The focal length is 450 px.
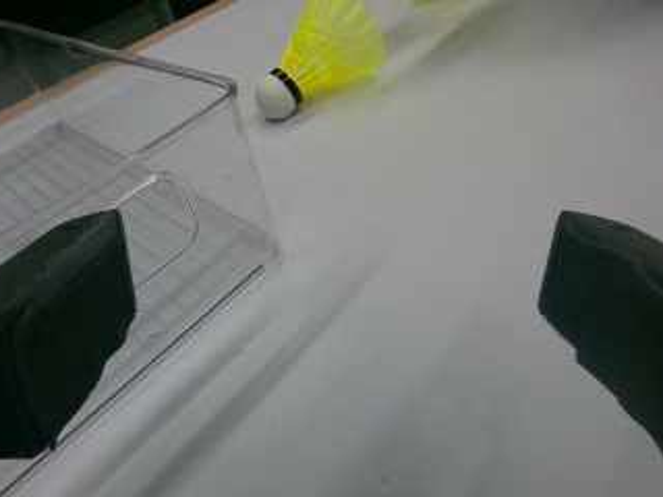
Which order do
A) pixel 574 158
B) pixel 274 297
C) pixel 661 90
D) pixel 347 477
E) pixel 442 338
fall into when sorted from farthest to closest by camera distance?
pixel 661 90, pixel 574 158, pixel 274 297, pixel 442 338, pixel 347 477

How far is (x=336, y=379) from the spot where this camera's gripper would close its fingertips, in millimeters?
60

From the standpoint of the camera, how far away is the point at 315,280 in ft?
0.615

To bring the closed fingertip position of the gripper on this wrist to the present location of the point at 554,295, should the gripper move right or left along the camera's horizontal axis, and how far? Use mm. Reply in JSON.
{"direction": "right", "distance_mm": 38}

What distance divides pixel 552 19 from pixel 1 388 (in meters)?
0.388

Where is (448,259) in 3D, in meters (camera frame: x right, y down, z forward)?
(0.047, 0.005, 0.185)

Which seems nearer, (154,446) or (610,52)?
(154,446)

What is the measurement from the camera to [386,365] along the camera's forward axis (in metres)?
0.155

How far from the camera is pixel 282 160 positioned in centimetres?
25.5

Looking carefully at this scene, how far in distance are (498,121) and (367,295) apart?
0.138 metres

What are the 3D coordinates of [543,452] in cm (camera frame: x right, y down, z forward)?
(6.0, 5.8, 12.9)

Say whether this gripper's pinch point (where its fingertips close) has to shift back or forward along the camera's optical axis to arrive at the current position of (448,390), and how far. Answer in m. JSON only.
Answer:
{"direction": "forward", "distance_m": 0.034}

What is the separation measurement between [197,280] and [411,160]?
12.5cm

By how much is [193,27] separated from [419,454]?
0.458m

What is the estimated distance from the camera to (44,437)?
64 mm

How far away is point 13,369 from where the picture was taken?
0.059 meters

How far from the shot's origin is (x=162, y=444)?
5.73 inches

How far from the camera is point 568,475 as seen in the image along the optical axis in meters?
0.125

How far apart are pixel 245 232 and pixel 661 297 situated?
0.143 meters

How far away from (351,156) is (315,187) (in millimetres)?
31

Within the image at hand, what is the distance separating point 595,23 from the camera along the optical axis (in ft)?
1.044

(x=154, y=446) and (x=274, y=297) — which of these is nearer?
(x=154, y=446)

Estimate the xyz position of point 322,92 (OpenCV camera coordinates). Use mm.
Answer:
(-7, -107, 307)

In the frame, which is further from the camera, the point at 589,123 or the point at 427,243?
the point at 589,123

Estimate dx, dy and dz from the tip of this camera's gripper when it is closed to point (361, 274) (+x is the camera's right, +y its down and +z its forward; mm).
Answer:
(8, 9, 74)

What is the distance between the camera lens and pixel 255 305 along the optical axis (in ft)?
0.600

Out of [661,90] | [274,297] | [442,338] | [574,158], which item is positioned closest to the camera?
[442,338]
